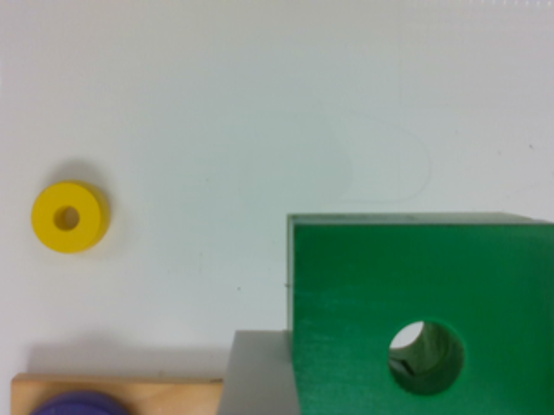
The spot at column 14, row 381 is 1.9 cm above the table.
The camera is 36.1 cm above the table.
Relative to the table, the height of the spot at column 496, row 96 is 0.0 cm.
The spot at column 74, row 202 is 1.6 cm above the table.
